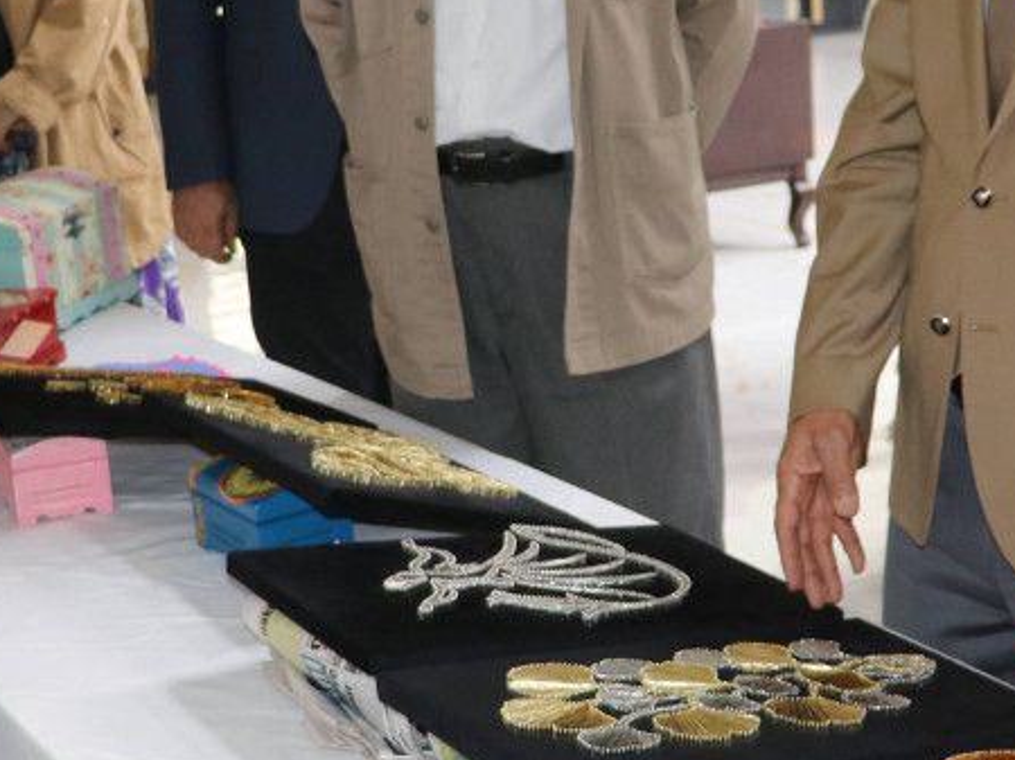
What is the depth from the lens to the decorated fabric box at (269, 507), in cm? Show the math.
Edges: (196, 538), (353, 525)
Actual size parallel to the image plane ≈ 13.8 cm
Size in the image = √((353 − 196)² + (538 − 525)²) = 158 px
Focal length ≈ 2360 px
Depth = focal length × actual size ÷ size in the image = 2360 × 13.8 ÷ 158 = 206.1 cm
